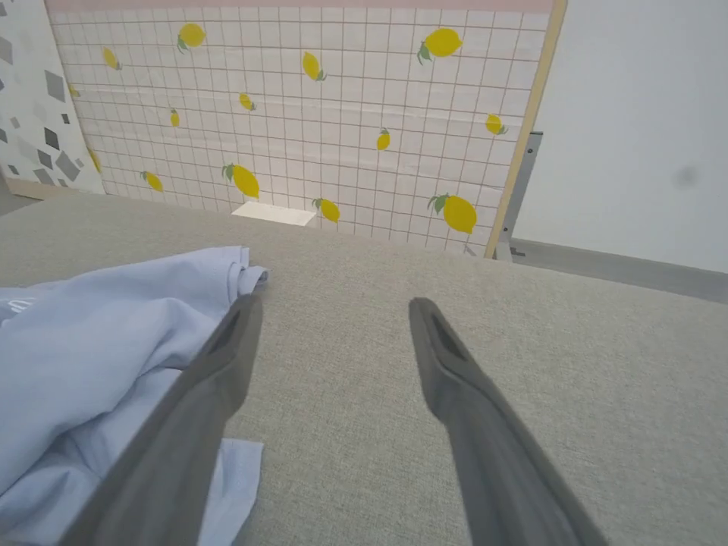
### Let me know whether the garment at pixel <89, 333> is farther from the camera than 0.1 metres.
yes

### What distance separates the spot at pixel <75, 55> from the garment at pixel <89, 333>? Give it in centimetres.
I get 115.8 centimetres.

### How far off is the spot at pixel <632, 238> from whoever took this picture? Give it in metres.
1.056 metres or so.

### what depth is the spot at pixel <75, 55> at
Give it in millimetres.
The camera is 951 millimetres from the spot at pixel <75, 55>.

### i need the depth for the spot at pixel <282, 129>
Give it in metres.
It's about 0.931 metres away.

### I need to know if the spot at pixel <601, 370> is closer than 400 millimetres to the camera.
yes

